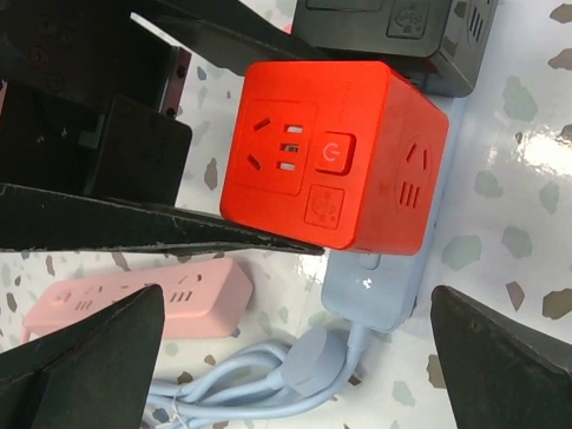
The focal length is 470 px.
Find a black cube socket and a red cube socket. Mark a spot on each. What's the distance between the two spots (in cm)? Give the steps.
Black cube socket: at (415, 11), depth ≈ 15.1 cm
Red cube socket: at (336, 151), depth ≈ 14.3 cm
Gap across the image ≈ 5.4 cm
Depth gap = 15.1 − 14.3 = 0.8 cm
Total distance = √(gap across the image² + depth gap²) = √(5.4² + 0.8²) = 5.5 cm
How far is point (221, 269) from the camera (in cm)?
28.1
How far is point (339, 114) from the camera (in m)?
0.15
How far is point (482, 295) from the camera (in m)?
0.23
